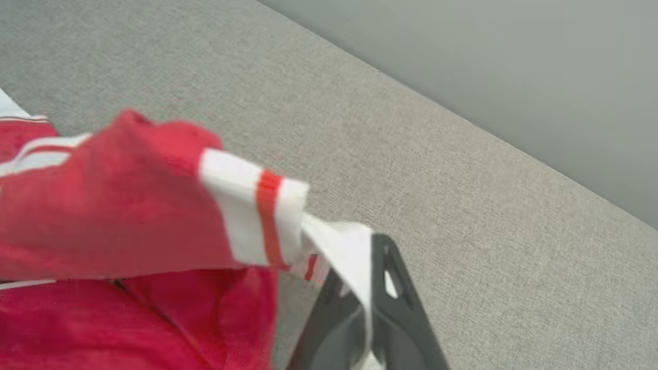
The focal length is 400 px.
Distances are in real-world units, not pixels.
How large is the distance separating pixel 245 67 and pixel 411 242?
0.195 meters

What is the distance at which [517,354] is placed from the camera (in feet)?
0.859

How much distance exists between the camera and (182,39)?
0.337 m

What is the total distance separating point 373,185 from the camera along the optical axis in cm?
30.4

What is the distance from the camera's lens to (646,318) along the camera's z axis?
298 mm

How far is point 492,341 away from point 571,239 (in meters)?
0.125

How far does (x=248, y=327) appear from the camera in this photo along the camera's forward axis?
0.711ft

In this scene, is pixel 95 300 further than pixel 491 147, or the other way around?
pixel 491 147

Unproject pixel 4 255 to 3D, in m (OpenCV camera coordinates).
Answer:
(-0.116, 0.025, 0.145)

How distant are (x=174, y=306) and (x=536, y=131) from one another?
486 millimetres

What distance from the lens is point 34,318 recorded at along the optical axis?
20.4 cm

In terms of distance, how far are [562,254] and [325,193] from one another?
0.200 m

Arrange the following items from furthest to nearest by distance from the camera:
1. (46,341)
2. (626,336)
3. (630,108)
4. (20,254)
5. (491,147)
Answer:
(630,108)
(491,147)
(626,336)
(46,341)
(20,254)

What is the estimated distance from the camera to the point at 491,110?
21.04 inches

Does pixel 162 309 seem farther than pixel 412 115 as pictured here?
No

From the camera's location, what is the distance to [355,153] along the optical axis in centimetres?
31.5

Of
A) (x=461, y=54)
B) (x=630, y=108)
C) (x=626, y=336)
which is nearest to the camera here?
(x=626, y=336)

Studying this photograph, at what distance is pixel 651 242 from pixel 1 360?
482 mm

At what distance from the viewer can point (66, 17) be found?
32.4cm

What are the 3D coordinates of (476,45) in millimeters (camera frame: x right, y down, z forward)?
(179, -169, 483)

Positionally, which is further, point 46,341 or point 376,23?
point 376,23

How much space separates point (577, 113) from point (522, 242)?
0.828ft

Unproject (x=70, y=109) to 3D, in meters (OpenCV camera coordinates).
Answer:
(-0.178, -0.052, 0.286)
